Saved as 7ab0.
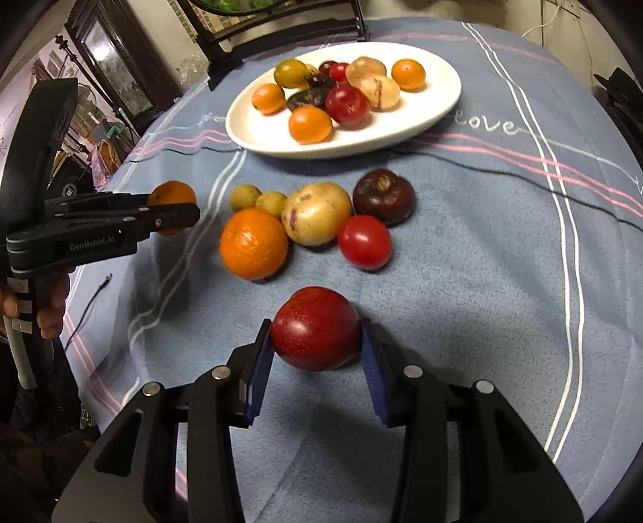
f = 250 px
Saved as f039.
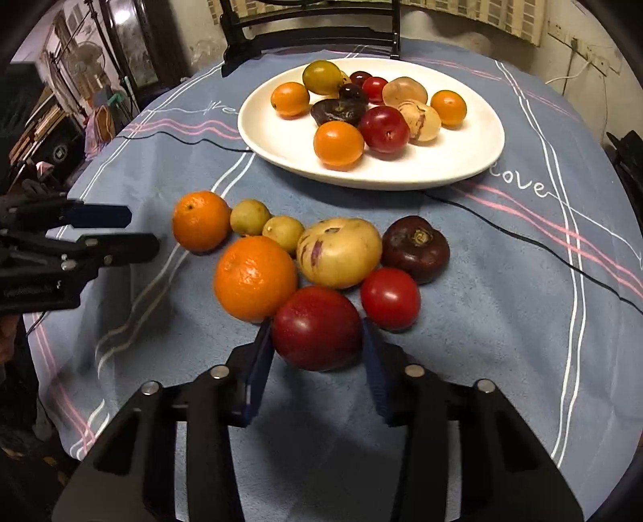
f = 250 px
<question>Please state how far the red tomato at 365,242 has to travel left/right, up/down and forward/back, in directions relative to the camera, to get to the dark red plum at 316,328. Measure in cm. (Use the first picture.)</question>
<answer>2.6 left / 3.8 down / 3.1 back</answer>
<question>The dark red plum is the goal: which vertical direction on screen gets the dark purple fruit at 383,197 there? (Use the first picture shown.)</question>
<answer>down</answer>
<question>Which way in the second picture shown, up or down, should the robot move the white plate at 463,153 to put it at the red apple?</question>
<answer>down</answer>
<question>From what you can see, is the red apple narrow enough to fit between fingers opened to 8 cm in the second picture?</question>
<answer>Yep.</answer>
